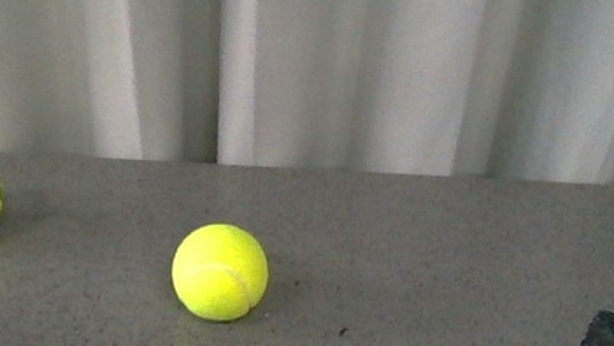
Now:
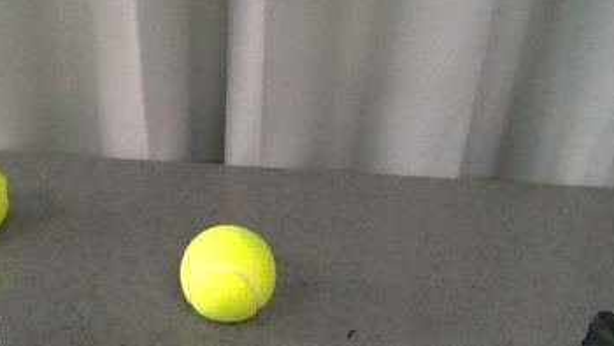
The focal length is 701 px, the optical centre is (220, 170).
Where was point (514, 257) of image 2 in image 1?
[507, 254]
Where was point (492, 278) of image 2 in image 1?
[484, 275]
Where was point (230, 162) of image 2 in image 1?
[223, 161]
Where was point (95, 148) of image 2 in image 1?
[88, 148]
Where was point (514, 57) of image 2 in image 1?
[506, 54]
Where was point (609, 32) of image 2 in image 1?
[600, 29]
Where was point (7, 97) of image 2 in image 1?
[0, 97]
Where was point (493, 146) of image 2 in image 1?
[486, 144]
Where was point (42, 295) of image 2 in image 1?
[35, 295]
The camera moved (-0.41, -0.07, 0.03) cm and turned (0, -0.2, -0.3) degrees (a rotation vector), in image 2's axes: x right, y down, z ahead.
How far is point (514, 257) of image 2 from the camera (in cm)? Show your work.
Same point in image 1: (507, 254)
Lens distortion: small
With the camera's turn undone = (507, 254) rotated by (0, 0.2, 0.3) degrees = (509, 256)
Shift in x = 509 - 514 = -5 px, too small to triangulate
Depth by eye: about 57.7 cm
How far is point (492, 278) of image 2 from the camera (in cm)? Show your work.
Same point in image 1: (484, 275)
Lens distortion: small
With the camera's turn undone = (484, 275) rotated by (0, 0.2, 0.3) degrees = (486, 277)
Shift in x = 486 - 492 = -6 px, too small to triangulate
Depth by eye: about 55.3 cm
